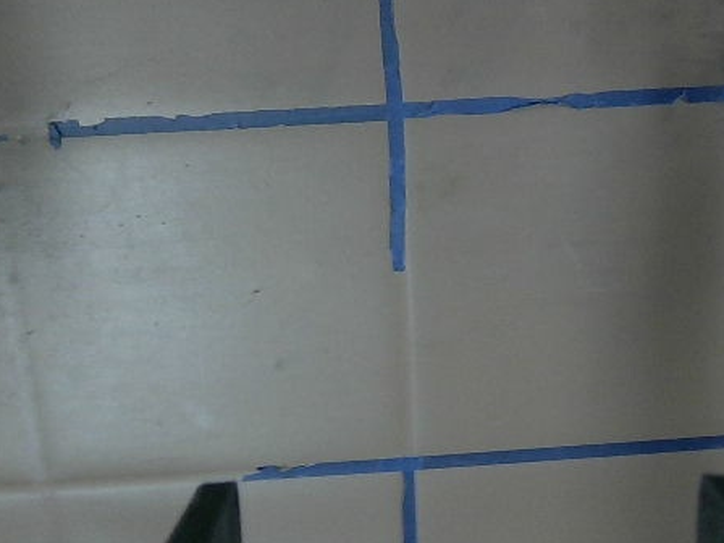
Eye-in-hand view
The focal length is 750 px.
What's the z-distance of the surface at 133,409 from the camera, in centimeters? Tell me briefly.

The range from the camera to the surface at 133,409 is 51.0 cm.

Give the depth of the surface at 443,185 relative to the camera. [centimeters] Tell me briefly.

The distance from the camera to the surface at 443,185 is 46.1 cm.

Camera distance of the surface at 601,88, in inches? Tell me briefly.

The surface at 601,88 is at a depth of 17.4 in.

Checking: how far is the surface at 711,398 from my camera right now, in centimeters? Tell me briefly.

In camera coordinates, the surface at 711,398 has a depth of 50.0 cm.

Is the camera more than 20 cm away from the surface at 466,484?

yes

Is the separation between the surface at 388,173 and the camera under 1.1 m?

yes

